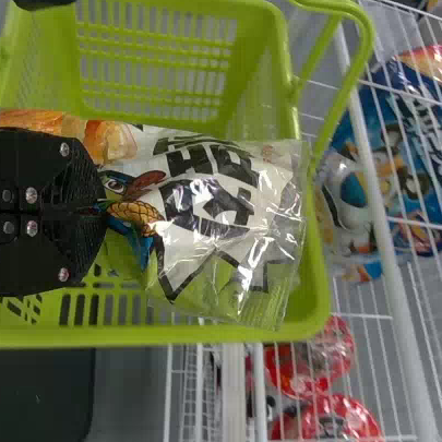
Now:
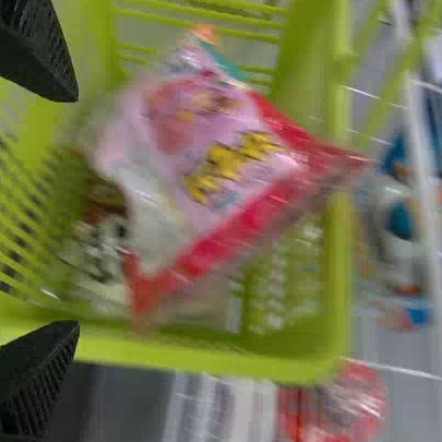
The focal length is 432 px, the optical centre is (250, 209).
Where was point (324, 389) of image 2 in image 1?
[305, 342]
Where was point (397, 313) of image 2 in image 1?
[356, 269]
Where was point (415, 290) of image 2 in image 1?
[368, 248]
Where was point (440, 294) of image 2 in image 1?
[387, 248]
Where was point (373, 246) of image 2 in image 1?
[332, 215]
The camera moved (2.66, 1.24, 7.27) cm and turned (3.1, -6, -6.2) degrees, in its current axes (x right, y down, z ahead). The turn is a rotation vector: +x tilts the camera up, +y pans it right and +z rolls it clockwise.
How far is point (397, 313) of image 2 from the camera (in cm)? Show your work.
Match in image 1: (356, 269)
Lens distortion: small
Corrected for the turn = (356, 269) rotated by (-3.1, 6, 6.2) degrees = (398, 309)
Shift in y = 309 - 313 = -4 px, too small to triangulate
Depth by eye: about 51.9 cm
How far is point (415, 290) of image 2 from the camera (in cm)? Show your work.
Match in image 1: (368, 248)
Lens distortion: small
Corrected for the turn = (368, 248) rotated by (-3.1, 6, 6.2) degrees = (413, 289)
Shift in x = 413 - 415 = -2 px, too small to triangulate
Depth by eye: about 47.1 cm
